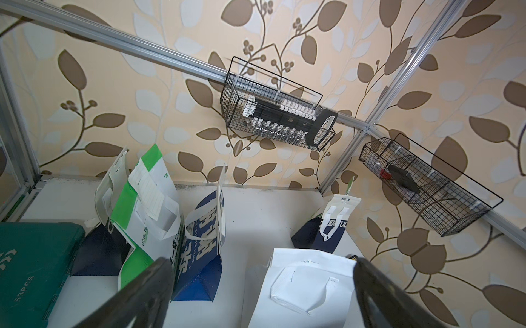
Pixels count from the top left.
<question>What advance is still needed to bring the fingertips level with the plain white bag at (307, 286) (cm)? A rough figure will do.</question>
<answer>19 cm</answer>
<question>in gripper frame, up/down to the plain white bag at (307, 286) (cm)? A rough figure will do.</question>
<answer>33 cm down</answer>
<question>In this picture, the plain white bag at (307, 286) is left of the gripper or right?</question>
<answer>right</answer>
